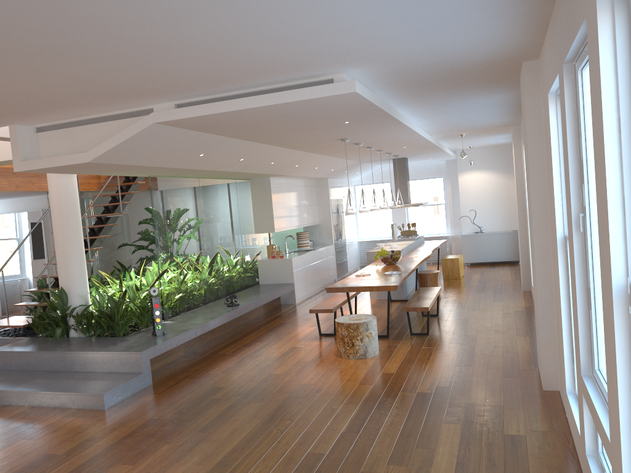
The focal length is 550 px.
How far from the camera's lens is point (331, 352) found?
248 inches

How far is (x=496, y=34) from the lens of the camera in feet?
11.6

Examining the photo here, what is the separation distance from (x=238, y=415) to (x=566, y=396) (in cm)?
256

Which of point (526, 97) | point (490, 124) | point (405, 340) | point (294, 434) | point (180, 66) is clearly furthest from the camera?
point (490, 124)

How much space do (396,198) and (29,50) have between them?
8.94 meters

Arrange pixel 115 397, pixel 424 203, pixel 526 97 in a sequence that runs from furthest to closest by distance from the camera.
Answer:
pixel 424 203, pixel 115 397, pixel 526 97

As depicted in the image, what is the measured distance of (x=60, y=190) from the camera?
6.53 m

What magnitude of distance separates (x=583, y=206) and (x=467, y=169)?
33.9 ft

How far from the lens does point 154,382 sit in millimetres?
5712

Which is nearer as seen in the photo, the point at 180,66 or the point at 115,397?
the point at 180,66

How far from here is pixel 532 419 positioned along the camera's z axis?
4008 millimetres

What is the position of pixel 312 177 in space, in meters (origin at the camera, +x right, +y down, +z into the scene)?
(-0.06, -1.20, 11.12)

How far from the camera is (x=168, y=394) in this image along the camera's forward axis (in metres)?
5.29

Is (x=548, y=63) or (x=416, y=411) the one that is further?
(x=416, y=411)

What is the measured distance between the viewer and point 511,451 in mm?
3547

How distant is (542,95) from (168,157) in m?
3.67

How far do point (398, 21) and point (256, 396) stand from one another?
3.45 meters

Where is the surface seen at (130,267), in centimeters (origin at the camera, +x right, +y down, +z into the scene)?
(-346, 58, 1024)

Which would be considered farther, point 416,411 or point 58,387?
point 58,387

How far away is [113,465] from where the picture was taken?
3.85 metres

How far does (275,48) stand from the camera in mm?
3452

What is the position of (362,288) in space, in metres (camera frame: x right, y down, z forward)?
(0.55, 0.61, 6.43)

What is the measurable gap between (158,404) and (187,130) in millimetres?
2579
